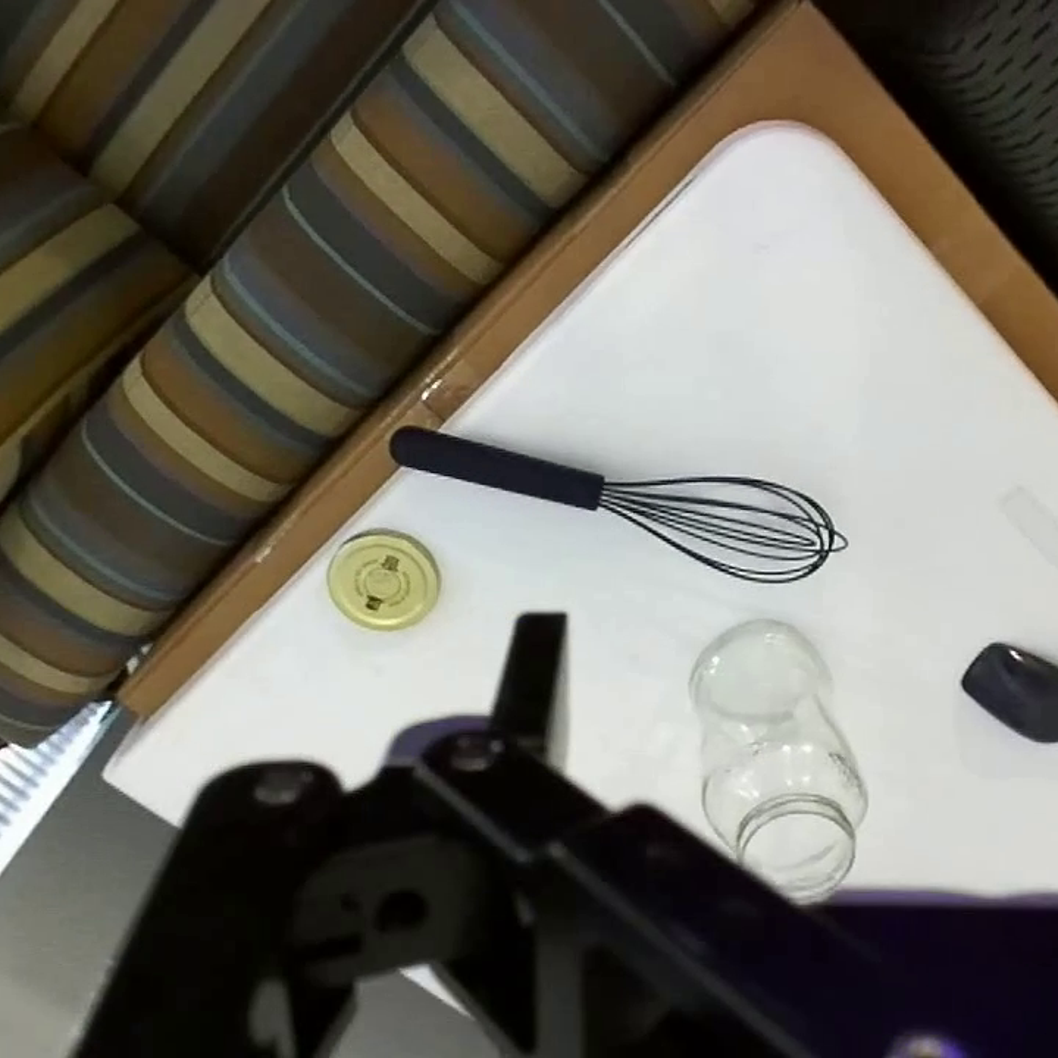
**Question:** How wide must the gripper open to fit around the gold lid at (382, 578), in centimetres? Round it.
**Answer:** 7 cm

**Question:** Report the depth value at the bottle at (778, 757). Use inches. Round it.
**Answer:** 22 in

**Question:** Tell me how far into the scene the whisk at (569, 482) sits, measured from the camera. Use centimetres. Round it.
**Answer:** 62 cm

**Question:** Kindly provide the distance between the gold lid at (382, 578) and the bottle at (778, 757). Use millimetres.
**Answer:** 267 mm

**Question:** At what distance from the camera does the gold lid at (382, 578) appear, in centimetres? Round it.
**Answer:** 66 cm

